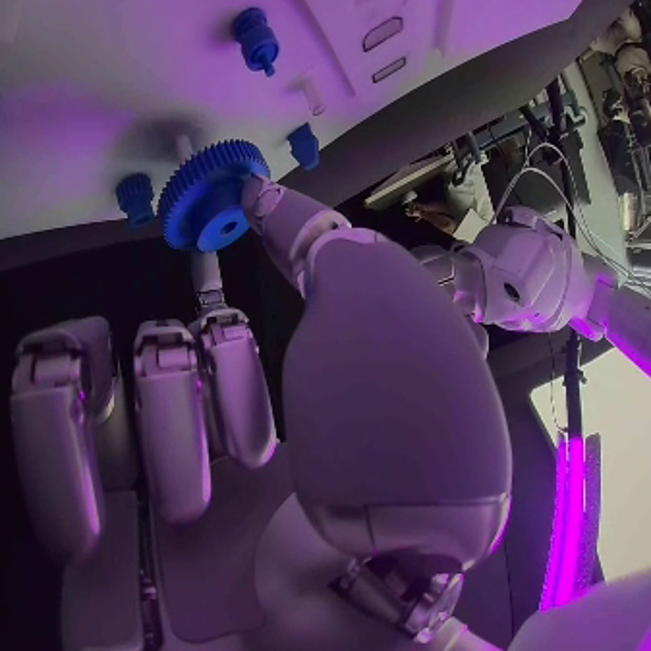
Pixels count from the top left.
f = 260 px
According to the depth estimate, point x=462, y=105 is 27.2 centimeters from the camera.
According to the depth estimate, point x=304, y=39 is 8.8 centimeters from the camera.
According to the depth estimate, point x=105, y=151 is 7.9 centimeters from the camera.
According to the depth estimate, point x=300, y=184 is 30.3 centimeters from the camera.
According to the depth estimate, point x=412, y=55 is 12.0 centimeters from the camera.
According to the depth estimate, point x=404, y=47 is 11.0 centimeters from the camera.
